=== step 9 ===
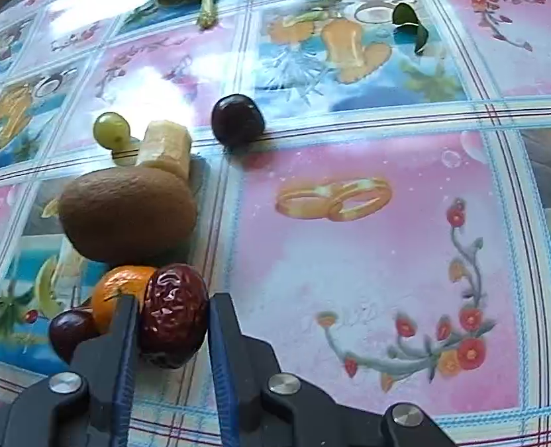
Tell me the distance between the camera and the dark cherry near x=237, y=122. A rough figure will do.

20 centimeters

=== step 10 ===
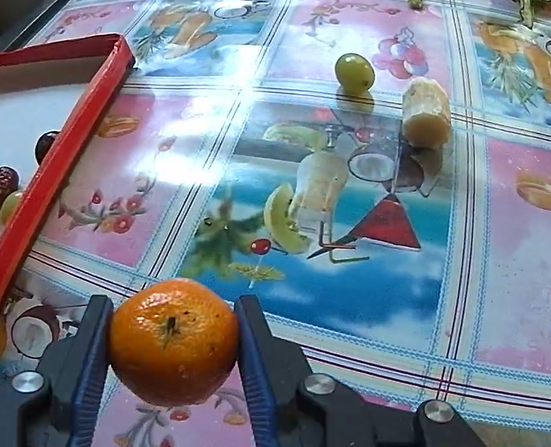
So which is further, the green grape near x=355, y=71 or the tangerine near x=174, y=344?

the green grape

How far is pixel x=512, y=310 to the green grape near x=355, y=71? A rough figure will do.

15 centimeters

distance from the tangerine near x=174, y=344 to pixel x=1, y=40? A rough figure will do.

49 centimeters

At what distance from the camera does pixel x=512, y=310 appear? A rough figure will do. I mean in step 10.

16 centimeters

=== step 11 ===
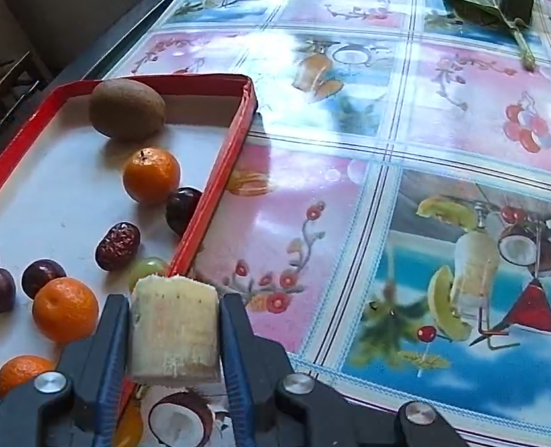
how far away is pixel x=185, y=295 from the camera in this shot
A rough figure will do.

11 centimeters

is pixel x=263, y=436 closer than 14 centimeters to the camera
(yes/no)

yes

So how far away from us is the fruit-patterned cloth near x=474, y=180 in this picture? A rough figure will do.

23 centimeters

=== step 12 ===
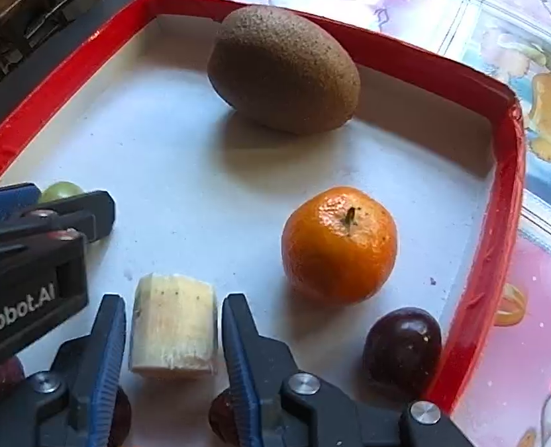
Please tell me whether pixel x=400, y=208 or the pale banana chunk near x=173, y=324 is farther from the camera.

pixel x=400, y=208

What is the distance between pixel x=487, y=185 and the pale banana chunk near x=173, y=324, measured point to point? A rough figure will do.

13 centimeters

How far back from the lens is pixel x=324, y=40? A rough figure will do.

14 centimeters

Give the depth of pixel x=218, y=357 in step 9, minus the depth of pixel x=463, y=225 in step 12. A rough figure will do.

-5 centimeters

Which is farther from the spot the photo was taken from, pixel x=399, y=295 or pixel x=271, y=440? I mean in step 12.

pixel x=399, y=295

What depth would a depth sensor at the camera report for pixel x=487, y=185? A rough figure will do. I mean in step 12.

15 centimeters

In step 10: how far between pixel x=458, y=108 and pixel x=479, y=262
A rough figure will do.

10 centimeters

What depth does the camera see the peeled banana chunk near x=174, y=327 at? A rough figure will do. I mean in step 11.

11 centimeters

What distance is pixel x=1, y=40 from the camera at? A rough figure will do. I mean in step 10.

38 centimeters

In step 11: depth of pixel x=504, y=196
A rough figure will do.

22 centimeters

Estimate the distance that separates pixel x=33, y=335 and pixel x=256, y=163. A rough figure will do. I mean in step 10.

15 centimeters

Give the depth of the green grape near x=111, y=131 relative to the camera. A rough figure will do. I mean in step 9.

22 centimeters

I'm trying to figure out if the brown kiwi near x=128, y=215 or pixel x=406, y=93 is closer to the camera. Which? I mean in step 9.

the brown kiwi near x=128, y=215

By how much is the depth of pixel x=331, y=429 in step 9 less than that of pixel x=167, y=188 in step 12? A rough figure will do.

9 centimeters

